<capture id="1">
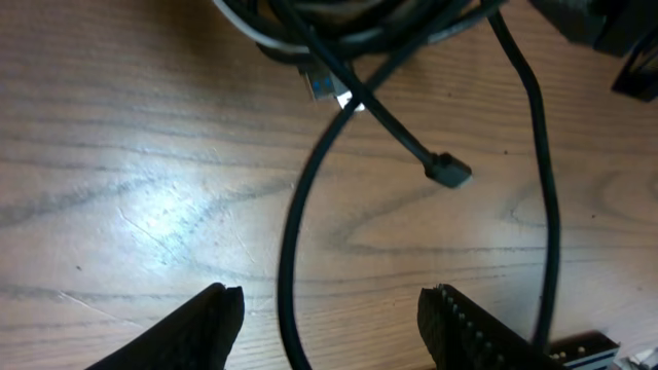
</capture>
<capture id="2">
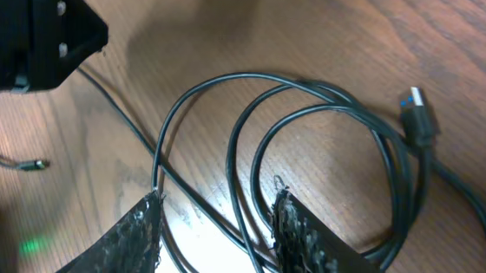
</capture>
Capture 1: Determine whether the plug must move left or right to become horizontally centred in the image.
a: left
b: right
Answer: a
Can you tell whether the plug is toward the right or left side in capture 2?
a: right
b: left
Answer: a
